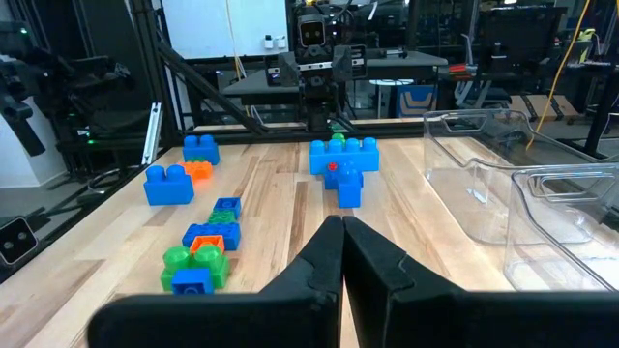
To be level with the green block at (177, 256), the gripper must still advance 177 millimetres.
Horizontally, the green block at (177, 256) is offset from the gripper to the left.
The small blue block at (168, 188) sits 441 millimetres from the gripper's fingertips.
